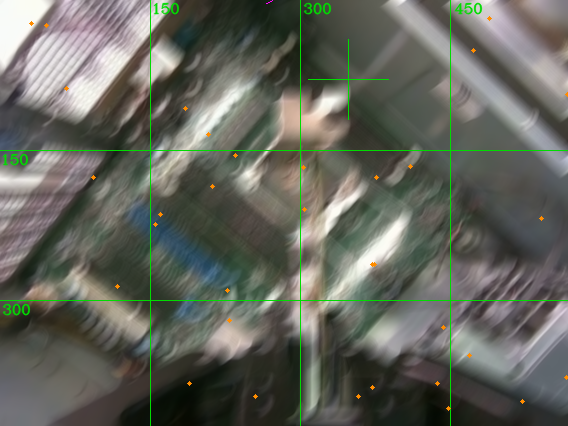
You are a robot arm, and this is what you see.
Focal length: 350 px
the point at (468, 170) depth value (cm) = 28.1
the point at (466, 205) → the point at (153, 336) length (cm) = 31.6
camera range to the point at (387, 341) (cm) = 34.9
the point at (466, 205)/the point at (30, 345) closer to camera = point at (30, 345)
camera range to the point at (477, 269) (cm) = 34.9
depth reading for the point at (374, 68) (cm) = 25.5
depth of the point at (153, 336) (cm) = 32.5
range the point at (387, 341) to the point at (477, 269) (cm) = 11.7
